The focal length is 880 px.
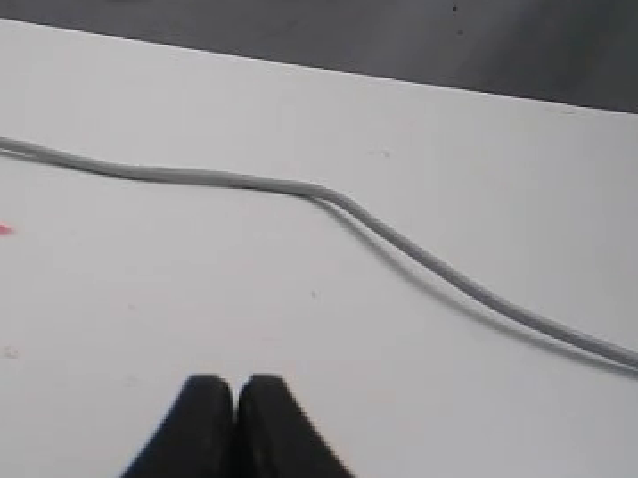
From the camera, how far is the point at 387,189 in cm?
55.5

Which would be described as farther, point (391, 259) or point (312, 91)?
point (312, 91)

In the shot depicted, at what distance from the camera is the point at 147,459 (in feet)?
0.297

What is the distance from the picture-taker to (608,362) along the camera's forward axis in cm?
44.7

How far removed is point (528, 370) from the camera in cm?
43.3

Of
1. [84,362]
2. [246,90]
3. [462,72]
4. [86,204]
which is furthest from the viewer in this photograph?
[462,72]

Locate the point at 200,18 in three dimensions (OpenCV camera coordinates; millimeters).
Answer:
(-170, -316, 1251)

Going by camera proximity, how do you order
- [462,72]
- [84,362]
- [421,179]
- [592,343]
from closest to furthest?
1. [84,362]
2. [592,343]
3. [421,179]
4. [462,72]

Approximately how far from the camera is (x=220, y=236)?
48.4 centimetres

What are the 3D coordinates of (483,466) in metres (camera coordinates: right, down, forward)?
(0.067, 0.094, 0.374)

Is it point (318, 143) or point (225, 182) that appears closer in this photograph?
point (225, 182)

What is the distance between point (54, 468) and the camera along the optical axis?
0.334 meters

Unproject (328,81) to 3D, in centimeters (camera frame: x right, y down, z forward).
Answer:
(0.7, -12.3, 68.9)

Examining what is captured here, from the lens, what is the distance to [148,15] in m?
1.250

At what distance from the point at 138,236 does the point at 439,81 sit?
89.0 centimetres

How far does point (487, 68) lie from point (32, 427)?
3.420 ft

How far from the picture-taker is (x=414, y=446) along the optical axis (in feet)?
1.238

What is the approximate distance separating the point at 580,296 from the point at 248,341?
0.188 metres

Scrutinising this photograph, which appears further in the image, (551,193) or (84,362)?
(551,193)

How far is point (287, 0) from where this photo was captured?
1.235 metres

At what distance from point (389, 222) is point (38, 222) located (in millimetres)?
202

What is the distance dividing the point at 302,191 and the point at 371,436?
0.195 metres

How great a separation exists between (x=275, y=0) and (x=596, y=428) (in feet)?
3.105
